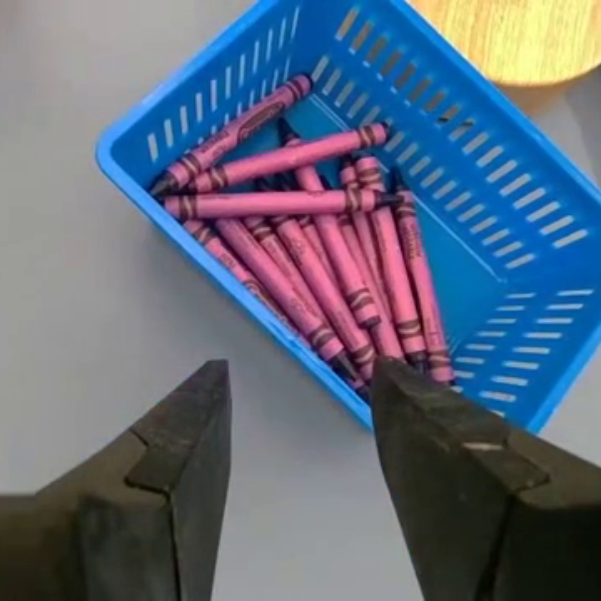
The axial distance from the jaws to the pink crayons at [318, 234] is 10.7 centimetres.
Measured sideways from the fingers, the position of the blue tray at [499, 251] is 9.2 centimetres to the right.
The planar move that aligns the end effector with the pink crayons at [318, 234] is 1.6 centimetres to the right and 0.6 centimetres up.
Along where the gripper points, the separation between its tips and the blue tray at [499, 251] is 11.7 centimetres.
